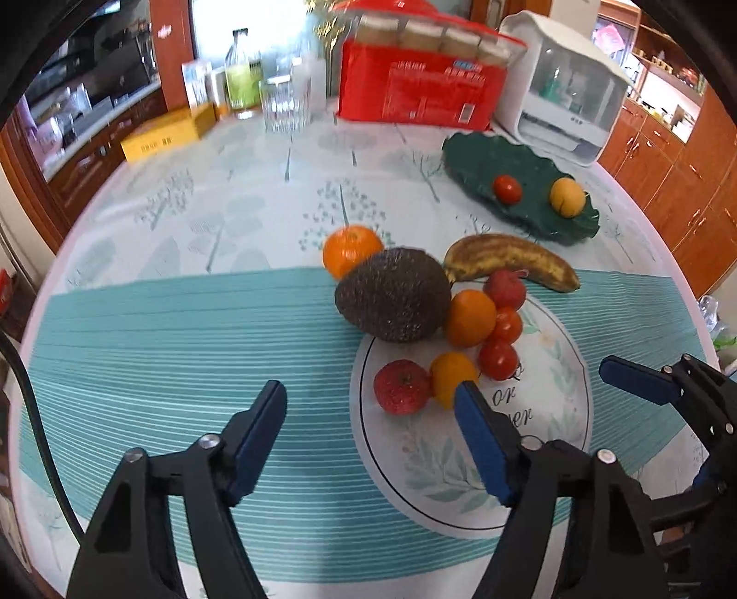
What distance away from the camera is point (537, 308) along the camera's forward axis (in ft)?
0.729

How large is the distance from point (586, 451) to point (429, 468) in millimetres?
138

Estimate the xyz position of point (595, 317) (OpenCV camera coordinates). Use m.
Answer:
(0.237, 0.006, 0.223)

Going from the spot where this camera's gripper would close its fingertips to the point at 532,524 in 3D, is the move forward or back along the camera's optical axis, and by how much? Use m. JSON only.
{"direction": "back", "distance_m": 0.088}

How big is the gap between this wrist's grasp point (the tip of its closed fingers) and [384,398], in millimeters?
32

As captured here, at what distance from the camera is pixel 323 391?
176 millimetres

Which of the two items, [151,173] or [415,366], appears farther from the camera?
[151,173]

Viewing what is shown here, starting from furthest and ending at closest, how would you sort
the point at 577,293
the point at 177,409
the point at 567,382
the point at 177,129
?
the point at 177,129, the point at 577,293, the point at 567,382, the point at 177,409

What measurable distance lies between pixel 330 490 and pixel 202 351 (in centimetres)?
13.1

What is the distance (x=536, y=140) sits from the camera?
0.428m

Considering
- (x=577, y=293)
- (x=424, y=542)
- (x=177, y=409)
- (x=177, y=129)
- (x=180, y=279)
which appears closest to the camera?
(x=424, y=542)

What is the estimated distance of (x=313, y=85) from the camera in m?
0.377

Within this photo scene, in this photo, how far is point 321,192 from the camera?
0.281 meters

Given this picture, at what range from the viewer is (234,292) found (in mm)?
210

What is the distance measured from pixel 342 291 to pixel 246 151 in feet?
1.028

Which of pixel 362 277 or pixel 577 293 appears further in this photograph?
pixel 577 293

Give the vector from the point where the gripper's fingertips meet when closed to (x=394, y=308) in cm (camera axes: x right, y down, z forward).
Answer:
(1.6, -3.7, 2.8)

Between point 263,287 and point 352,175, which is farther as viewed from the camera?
point 352,175

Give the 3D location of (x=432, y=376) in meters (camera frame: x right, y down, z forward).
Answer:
(0.040, 0.039, 0.164)

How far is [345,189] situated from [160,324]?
0.743 ft

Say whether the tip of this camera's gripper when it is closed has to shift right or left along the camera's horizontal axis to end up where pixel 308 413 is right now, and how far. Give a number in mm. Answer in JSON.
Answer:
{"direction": "left", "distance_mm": 36}

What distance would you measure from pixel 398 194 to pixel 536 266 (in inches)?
6.35

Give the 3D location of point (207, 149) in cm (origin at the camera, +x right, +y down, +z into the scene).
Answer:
(-25.4, -25.9, 34.4)

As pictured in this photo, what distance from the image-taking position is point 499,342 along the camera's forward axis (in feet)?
0.578

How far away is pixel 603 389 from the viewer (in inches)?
7.22

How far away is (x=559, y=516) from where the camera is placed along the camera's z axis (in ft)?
0.424

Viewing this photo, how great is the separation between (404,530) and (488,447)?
0.103 meters
